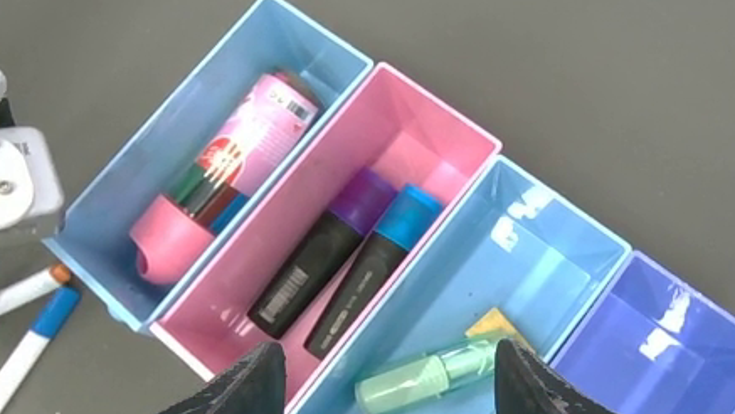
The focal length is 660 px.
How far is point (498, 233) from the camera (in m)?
0.36
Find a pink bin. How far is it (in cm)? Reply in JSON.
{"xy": [396, 130], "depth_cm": 37.8}
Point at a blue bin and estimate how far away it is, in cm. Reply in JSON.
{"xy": [273, 34], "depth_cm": 35.1}
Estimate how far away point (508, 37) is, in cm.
39.5
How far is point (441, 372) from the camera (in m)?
0.33
